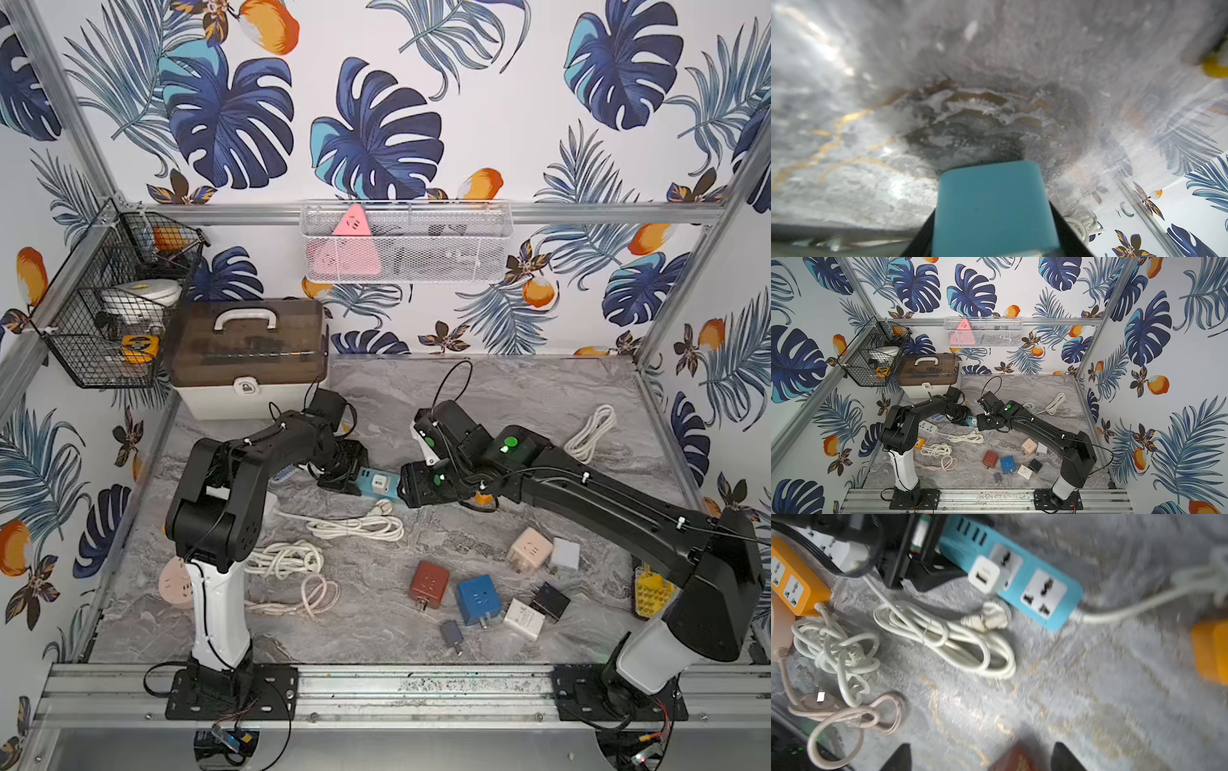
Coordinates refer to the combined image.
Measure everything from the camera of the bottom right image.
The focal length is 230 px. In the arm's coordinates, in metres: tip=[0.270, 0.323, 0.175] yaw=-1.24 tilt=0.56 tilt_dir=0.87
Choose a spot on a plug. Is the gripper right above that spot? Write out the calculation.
Plug: pixel (984, 575)
Spot straight below the gripper: (1030, 678)
Error right in the image ≈ -0.035 m
Error up in the image ≈ 0.096 m
Image right, in the arm's axes = (cos(yaw), sin(yaw)) = (cos(-1.24), sin(-1.24)) = (0.325, -0.946)
Image up, in the arm's axes = (-sin(yaw), cos(yaw)) = (0.946, 0.325)
Move = error right × image right + error up × image up = -0.035 × (0.325, -0.946) + 0.096 × (0.946, 0.325) = (0.079, 0.064) m
Target = tip + move = (0.270, 0.323) + (0.079, 0.064) = (0.349, 0.387) m
Length of the move = √(0.079² + 0.064²) = 0.102 m
Lined up (within 0.02 m)? 0.102 ≥ 0.02, so no
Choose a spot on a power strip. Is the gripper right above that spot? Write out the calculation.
Power strip: pixel (959, 545)
Spot straight below the gripper: (1030, 678)
Error right in the image ≈ -0.072 m
Error up in the image ≈ 0.133 m
Image right, in the arm's axes = (cos(yaw), sin(yaw)) = (cos(-1.24), sin(-1.24)) = (0.325, -0.946)
Image up, in the arm's axes = (-sin(yaw), cos(yaw)) = (0.946, 0.325)
Move = error right × image right + error up × image up = -0.072 × (0.325, -0.946) + 0.133 × (0.946, 0.325) = (0.102, 0.111) m
Target = tip + move = (0.270, 0.323) + (0.102, 0.111) = (0.372, 0.434) m
Length of the move = √(0.102² + 0.111²) = 0.151 m
Lined up (within 0.02 m)? 0.151 ≥ 0.02, so no
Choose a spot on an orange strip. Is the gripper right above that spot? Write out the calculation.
Orange strip: pixel (787, 578)
Spot straight below the gripper: (1030, 678)
Error right in the image ≈ -0.347 m
Error up in the image ≈ 0.117 m
Image right, in the arm's axes = (cos(yaw), sin(yaw)) = (cos(-1.24), sin(-1.24)) = (0.325, -0.946)
Image up, in the arm's axes = (-sin(yaw), cos(yaw)) = (0.946, 0.325)
Move = error right × image right + error up × image up = -0.347 × (0.325, -0.946) + 0.117 × (0.946, 0.325) = (-0.002, 0.366) m
Target = tip + move = (0.270, 0.323) + (-0.002, 0.366) = (0.268, 0.689) m
Length of the move = √((-0.002)² + 0.366²) = 0.366 m
Lined up (within 0.02 m)? 0.366 ≥ 0.02, so no
